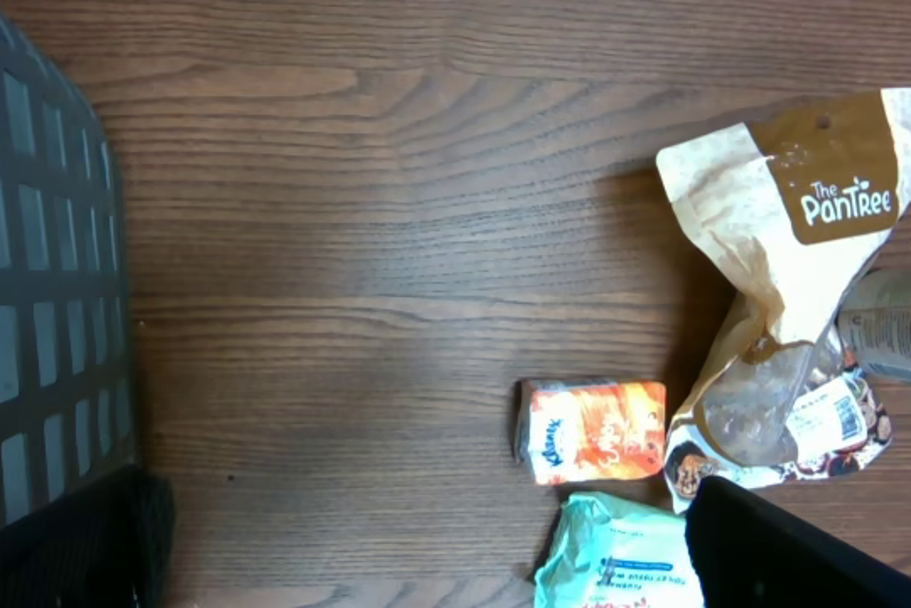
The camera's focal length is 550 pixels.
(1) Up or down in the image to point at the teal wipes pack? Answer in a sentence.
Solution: Shift down, then it points at the teal wipes pack.
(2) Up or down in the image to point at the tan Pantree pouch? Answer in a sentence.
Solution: Shift up, then it points at the tan Pantree pouch.
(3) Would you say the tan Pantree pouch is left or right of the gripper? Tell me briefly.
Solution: Right, I think.
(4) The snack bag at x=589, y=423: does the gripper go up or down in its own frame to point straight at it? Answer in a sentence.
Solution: In the end effector's frame, the vertical direction toward the snack bag at x=589, y=423 is down.
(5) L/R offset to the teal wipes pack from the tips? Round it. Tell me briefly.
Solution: About 10 centimeters right, I think.
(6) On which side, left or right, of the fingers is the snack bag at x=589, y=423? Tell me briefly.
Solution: Right for the snack bag at x=589, y=423.
